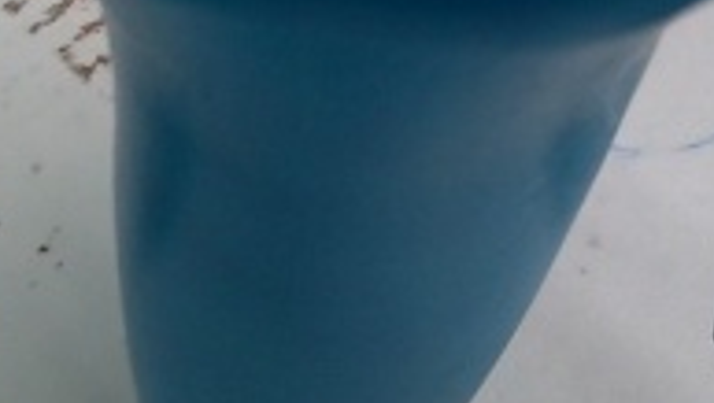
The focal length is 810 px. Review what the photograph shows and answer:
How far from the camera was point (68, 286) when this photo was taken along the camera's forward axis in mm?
169

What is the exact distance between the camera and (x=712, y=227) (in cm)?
19.7

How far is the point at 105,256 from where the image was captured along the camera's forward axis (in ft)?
0.571

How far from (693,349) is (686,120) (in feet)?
0.207

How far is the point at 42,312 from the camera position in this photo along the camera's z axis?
0.166 meters

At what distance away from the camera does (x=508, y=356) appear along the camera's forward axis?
0.571 feet

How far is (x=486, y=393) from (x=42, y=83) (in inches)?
5.07

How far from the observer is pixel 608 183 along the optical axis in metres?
0.200

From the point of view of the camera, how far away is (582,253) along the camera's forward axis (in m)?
0.189

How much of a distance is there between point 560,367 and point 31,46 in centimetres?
15.0

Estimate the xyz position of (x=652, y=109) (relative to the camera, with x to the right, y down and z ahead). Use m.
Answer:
(0.075, -0.024, 0.214)

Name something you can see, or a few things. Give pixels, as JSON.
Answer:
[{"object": "bottle", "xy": [357, 260]}]

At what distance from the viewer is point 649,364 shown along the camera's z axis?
17.7 cm

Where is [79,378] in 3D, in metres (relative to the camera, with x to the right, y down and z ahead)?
(-0.056, 0.036, 0.160)
